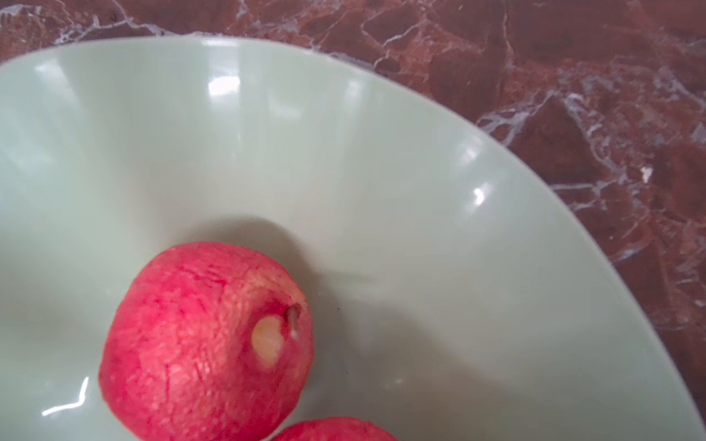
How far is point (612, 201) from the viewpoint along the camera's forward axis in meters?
0.155

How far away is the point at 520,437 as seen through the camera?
0.294ft

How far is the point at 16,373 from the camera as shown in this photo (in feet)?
0.354

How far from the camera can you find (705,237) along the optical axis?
0.151 m

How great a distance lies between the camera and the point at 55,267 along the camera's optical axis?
10.7 cm

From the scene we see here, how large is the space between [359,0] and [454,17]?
0.144 feet

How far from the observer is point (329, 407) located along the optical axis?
0.121 meters

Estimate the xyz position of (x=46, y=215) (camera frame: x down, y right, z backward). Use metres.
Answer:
(-0.001, -0.087, -0.101)

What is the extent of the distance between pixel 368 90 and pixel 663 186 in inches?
5.38

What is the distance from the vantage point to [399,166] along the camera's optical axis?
97 millimetres

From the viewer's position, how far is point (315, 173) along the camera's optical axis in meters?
0.102

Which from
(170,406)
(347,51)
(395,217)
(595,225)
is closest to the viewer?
(170,406)

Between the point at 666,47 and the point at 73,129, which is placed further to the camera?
the point at 666,47

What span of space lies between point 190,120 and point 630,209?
162 mm

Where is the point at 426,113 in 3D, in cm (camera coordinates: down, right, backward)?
(-2.3, 1.7, -9.3)

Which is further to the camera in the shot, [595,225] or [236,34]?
[236,34]
